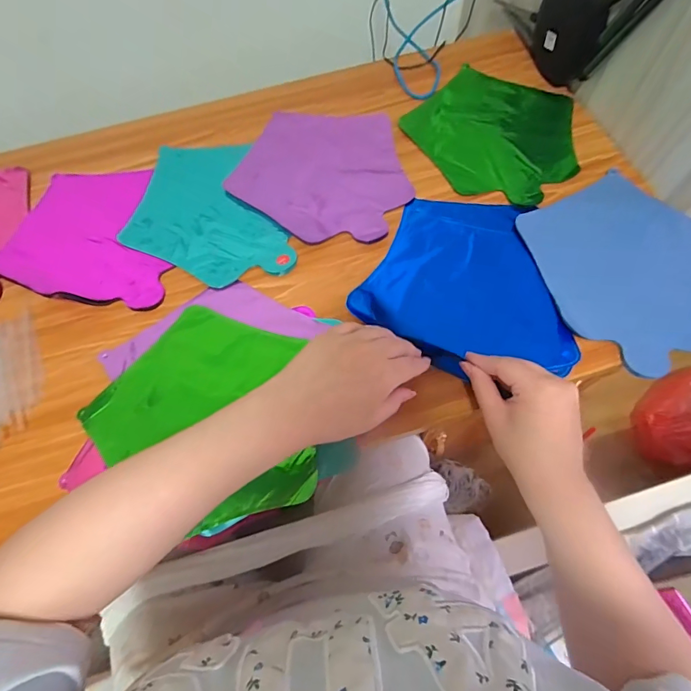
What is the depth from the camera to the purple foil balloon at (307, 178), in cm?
54.0
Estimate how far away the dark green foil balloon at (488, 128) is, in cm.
56.3
